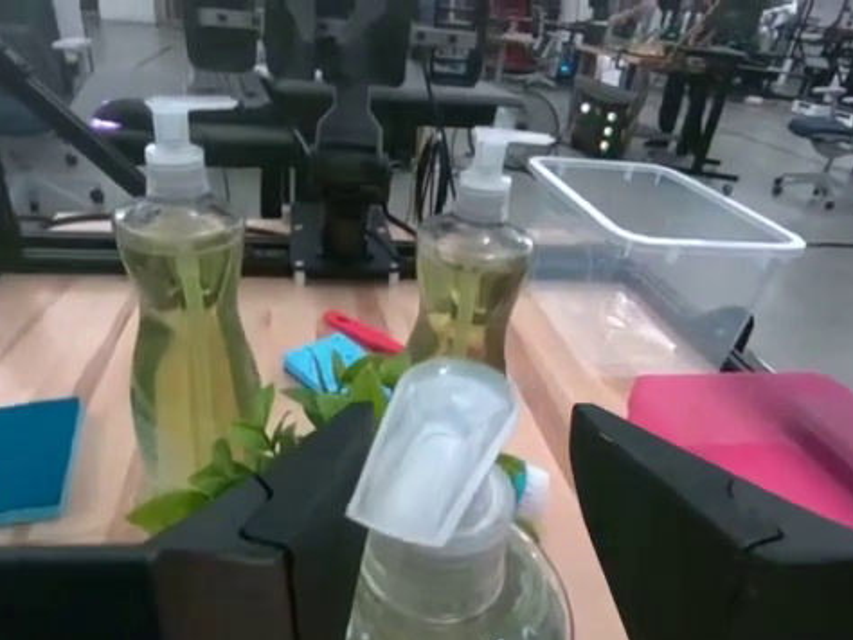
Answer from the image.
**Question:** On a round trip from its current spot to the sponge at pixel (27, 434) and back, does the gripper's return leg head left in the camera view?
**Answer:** no

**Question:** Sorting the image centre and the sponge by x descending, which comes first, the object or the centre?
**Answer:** the centre

